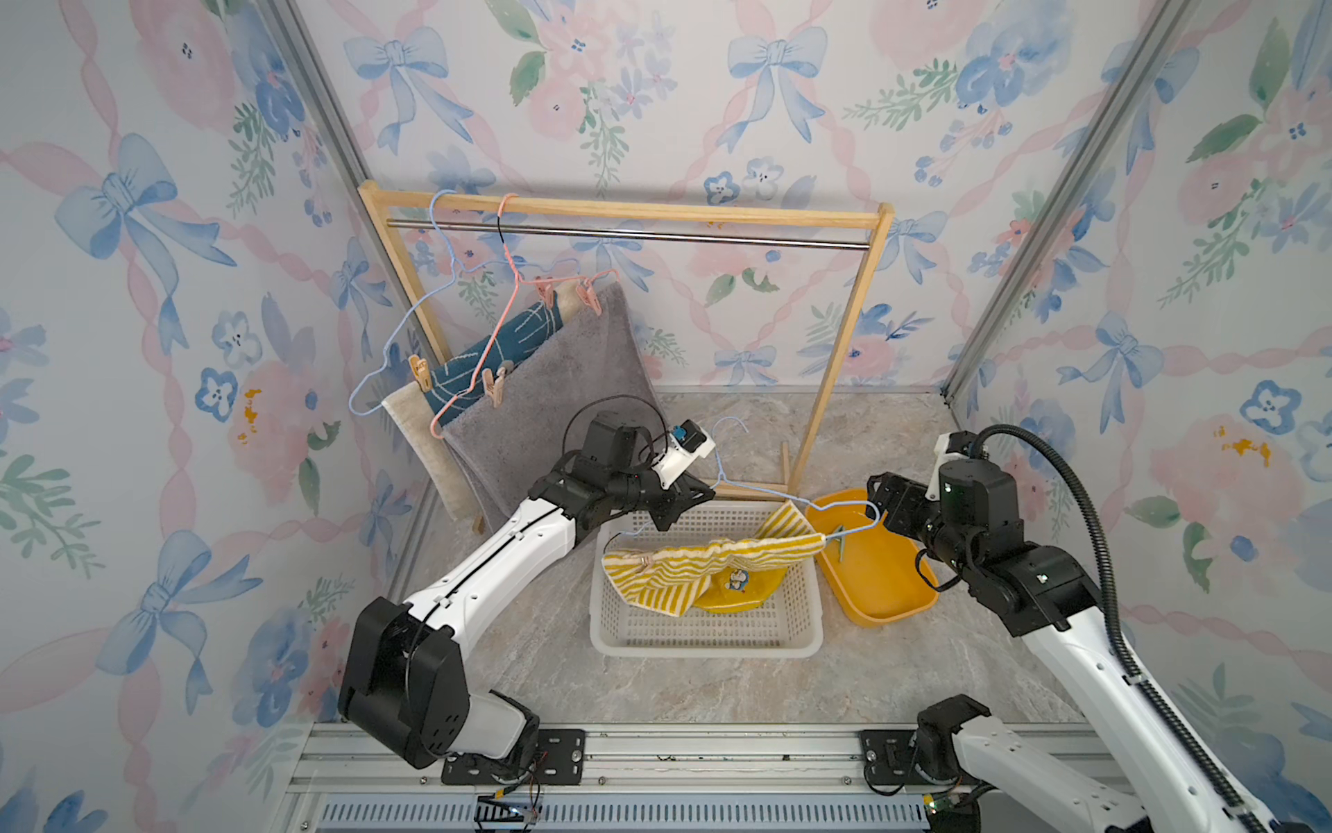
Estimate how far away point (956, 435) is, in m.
0.642
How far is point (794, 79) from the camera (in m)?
0.788
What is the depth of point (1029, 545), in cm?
53.3
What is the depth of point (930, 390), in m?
1.260
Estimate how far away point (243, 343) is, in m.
0.635
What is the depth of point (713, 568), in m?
0.747
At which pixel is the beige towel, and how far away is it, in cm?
(412, 411), 71.3 cm
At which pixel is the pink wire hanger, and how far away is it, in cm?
(474, 387), 65.5 cm
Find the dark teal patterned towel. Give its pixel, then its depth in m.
(455, 380), 0.731 m
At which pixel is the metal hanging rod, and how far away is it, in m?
(411, 223), 0.632 m
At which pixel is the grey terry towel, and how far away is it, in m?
(593, 367), 0.850 m
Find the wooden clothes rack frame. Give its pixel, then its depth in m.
(375, 198), 0.603 m
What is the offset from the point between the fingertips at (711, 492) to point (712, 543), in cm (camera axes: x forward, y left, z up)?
-4.9, 0.3, -6.7
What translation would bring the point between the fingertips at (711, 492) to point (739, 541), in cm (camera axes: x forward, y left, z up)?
-6.3, -3.4, -6.2
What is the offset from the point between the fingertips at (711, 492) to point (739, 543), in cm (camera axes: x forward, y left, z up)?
-6.4, -3.5, -6.4
